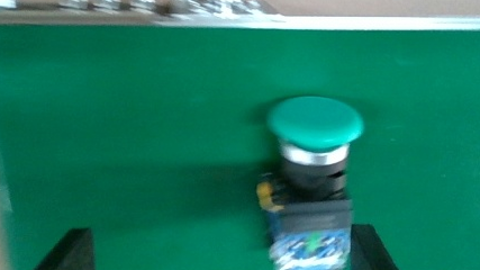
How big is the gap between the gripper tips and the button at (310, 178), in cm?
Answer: My estimate: 4.8 centimetres.
